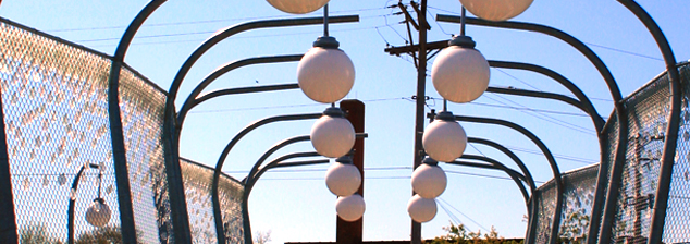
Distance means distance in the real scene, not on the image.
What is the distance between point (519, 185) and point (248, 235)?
5.93 metres

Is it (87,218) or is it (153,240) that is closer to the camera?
(87,218)

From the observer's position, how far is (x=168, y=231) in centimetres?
1079

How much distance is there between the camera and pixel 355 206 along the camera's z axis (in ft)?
41.6

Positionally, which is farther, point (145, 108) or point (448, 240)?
point (448, 240)

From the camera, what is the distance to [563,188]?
14.8 metres

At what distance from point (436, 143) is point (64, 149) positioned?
11.5ft

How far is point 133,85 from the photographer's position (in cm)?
949

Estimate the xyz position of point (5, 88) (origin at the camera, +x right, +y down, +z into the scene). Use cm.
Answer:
(-253, -25, 682)

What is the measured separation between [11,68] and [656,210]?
219 inches

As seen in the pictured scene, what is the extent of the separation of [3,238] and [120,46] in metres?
3.11

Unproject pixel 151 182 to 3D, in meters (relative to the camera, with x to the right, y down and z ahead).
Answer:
(-2.21, 0.69, 10.37)

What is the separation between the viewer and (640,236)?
905cm

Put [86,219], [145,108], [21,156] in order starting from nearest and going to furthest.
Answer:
[21,156] < [86,219] < [145,108]

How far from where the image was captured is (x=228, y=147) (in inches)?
596

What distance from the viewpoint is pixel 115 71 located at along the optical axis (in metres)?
8.57

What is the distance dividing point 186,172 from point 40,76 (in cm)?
614

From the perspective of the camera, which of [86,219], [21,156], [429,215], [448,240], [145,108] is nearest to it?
[21,156]

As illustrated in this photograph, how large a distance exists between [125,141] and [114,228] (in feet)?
2.94

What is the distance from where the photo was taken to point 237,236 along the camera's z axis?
56.9 feet

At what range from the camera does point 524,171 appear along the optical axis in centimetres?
1750

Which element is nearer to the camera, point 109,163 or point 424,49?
point 109,163

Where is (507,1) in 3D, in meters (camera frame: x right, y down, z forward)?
(0.81, -0.60, 4.46)
